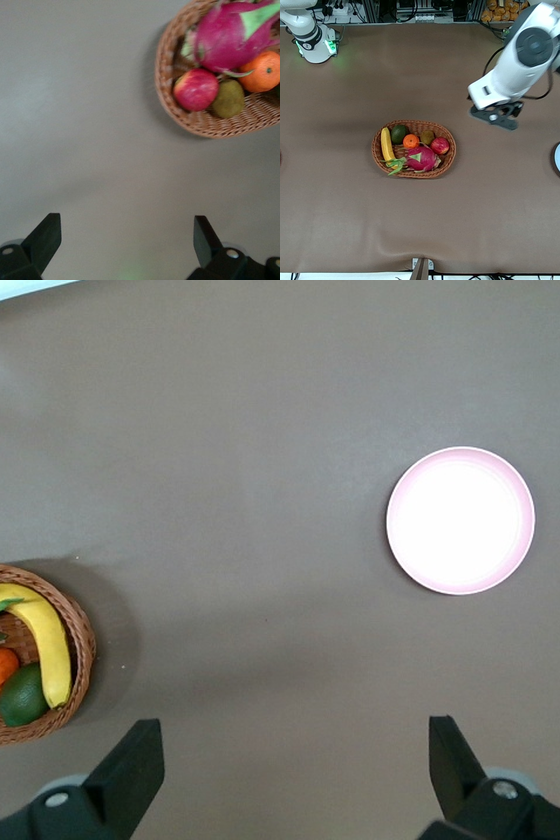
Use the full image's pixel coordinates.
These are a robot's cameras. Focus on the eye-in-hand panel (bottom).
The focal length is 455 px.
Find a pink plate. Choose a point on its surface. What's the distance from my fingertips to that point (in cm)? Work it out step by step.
Where the fingertips would meet: at (296, 725), depth ≈ 16.4 cm
Pink plate: at (460, 521), depth ≈ 61.4 cm
Forward = object depth - fingertip depth = 61.4 - 16.4 = 45.0 cm
Right of the fingertips ≈ 19.3 cm
Down from the fingertips ≈ -11.2 cm
Distance = √(forward² + right² + down²) = √(45.0² + 19.3² + (-11.2)²) = 50.2 cm
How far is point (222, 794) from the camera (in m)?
0.667
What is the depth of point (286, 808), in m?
0.666
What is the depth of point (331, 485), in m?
0.625
